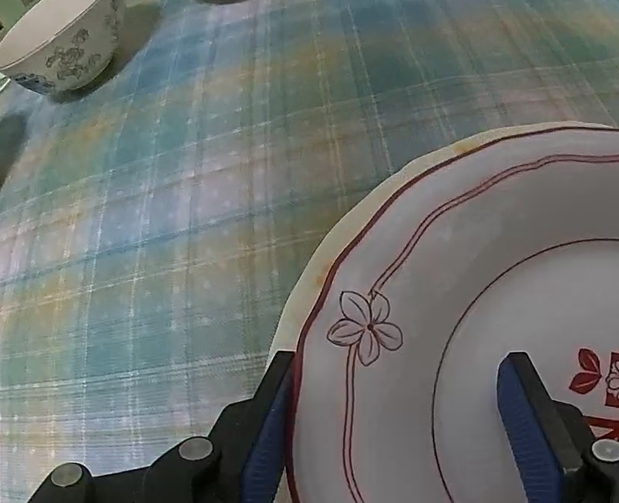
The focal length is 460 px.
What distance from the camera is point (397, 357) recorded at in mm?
117

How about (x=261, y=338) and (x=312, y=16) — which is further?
(x=312, y=16)

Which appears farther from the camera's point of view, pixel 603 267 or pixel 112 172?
pixel 112 172

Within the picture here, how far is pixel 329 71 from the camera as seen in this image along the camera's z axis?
0.25 m

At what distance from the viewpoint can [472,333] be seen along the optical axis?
0.13 metres

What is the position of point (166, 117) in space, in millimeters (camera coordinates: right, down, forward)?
(-94, -83, 272)

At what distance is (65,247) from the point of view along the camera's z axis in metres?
0.24

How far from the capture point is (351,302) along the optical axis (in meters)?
0.12

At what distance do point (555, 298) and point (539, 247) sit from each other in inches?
0.68

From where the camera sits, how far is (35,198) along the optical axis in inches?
10.76

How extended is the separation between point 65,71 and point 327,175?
0.723 ft

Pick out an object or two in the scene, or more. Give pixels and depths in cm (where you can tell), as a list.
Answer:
- green plaid cloth (172,185): 23.9 cm
- cream plate (305,291)

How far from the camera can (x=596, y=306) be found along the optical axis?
0.393 feet

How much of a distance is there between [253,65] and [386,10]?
97 mm

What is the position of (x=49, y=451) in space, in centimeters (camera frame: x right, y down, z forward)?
(-13.3, 9.6, 18.3)

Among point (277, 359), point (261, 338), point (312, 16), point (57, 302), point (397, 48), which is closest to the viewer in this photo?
point (277, 359)

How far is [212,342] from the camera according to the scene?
18.8 centimetres

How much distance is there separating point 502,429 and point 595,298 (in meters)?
0.05
